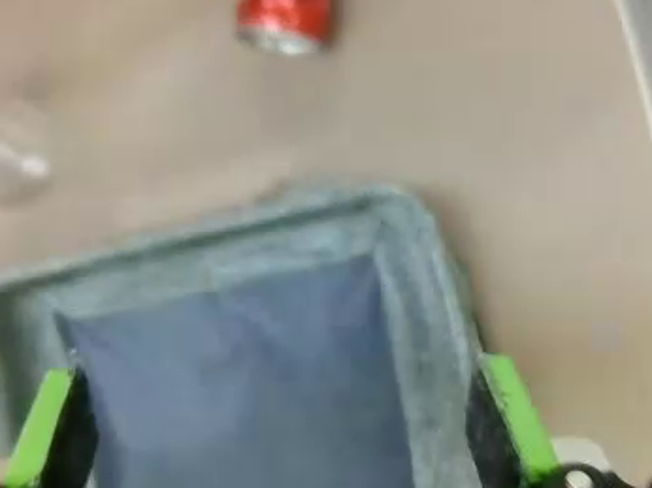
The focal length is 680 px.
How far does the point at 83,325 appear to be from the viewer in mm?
415

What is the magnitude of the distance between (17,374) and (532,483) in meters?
0.376

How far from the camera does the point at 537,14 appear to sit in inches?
14.64

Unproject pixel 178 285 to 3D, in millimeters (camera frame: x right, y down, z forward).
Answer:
(-87, 25, 401)

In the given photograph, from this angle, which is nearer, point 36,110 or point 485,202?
point 485,202

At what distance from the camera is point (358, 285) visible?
1.251 feet

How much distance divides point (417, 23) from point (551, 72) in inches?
3.28

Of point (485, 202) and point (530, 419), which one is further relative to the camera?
point (485, 202)

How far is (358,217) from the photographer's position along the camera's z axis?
36.8cm

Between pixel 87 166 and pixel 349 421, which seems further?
pixel 87 166

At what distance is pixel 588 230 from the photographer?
0.366 meters

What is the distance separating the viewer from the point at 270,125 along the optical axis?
1.322ft

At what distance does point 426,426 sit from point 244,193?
0.172 m

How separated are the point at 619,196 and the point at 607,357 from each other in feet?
0.293

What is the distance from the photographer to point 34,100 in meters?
0.437

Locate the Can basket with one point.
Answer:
(428, 266)

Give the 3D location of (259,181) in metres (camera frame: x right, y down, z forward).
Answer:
(-0.039, -0.037, 0.404)

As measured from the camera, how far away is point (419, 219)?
31.1 centimetres
